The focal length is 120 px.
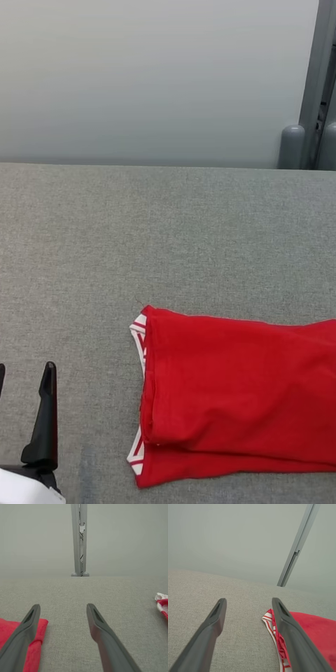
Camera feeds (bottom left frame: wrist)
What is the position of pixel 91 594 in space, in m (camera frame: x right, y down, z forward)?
(0.019, 0.017, 0.328)

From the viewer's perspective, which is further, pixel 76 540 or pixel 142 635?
pixel 76 540

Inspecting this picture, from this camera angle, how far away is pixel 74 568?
2.335ft

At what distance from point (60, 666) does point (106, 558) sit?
1.988 ft

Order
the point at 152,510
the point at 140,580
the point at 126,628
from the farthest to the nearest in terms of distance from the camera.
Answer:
the point at 152,510
the point at 140,580
the point at 126,628

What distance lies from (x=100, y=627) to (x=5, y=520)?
748 mm

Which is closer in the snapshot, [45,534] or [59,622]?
[59,622]

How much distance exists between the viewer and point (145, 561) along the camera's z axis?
682 mm

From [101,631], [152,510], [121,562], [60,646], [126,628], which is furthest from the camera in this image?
[121,562]

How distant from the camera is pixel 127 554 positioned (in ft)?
2.184

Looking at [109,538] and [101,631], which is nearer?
[101,631]

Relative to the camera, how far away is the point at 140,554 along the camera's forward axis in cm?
66.3

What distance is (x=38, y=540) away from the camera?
619mm

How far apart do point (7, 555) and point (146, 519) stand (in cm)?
75.4

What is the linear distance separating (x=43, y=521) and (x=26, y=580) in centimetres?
34.7

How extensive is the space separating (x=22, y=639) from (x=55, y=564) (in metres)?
0.671

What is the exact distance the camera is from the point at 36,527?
1.923 feet

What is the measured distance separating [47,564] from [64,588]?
404mm

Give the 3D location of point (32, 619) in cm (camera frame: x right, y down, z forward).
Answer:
(-3.8, 2.3, 7.9)

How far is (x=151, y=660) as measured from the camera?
19.1 cm

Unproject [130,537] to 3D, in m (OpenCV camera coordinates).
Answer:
(0.219, -0.241, 0.619)

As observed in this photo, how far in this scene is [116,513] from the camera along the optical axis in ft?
1.860

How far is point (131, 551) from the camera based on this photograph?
65.5 cm
